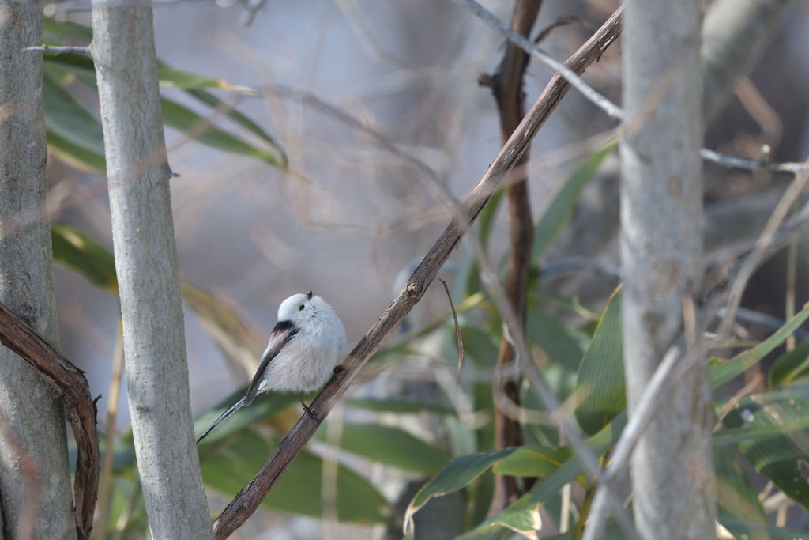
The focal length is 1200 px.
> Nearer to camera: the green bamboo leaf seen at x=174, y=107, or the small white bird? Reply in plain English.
Looking at the green bamboo leaf seen at x=174, y=107 and the small white bird, what sits nearer the lens is the small white bird.
